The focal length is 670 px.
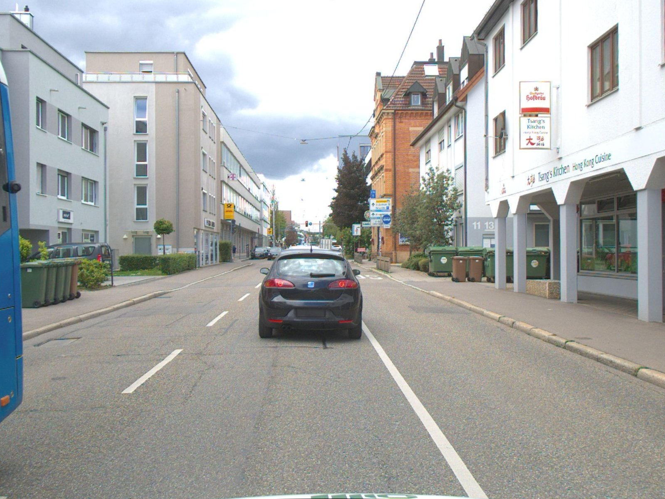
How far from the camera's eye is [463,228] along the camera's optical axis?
35.5 metres

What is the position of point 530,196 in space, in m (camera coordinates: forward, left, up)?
(21.12, -6.23, 1.57)

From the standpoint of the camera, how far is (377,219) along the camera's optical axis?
52491 millimetres

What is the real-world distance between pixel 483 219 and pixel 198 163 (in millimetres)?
21035

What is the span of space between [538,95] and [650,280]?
6.22m

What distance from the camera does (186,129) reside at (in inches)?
1750

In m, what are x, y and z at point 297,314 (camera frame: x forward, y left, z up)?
(10.41, 0.54, -0.96)

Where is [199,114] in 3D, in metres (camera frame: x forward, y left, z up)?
(46.14, 9.17, 8.87)

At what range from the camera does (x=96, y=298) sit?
19371 mm

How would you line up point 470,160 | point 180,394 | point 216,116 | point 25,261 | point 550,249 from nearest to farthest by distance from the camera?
point 25,261 < point 180,394 < point 550,249 < point 470,160 < point 216,116

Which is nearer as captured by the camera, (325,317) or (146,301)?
(325,317)

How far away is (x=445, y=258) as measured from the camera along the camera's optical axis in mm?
32995

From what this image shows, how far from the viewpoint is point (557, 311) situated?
1492cm

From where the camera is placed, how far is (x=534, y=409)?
646cm

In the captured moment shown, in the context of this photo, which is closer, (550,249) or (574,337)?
(574,337)

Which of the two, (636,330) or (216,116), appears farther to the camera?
(216,116)

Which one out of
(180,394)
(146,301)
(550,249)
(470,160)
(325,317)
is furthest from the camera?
(470,160)

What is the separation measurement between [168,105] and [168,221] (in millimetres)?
7998

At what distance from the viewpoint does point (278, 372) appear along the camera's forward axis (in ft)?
26.4

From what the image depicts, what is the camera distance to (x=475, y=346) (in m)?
10.6

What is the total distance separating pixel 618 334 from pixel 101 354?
8.29 meters

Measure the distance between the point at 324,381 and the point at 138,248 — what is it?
128 ft

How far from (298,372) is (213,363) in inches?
56.7
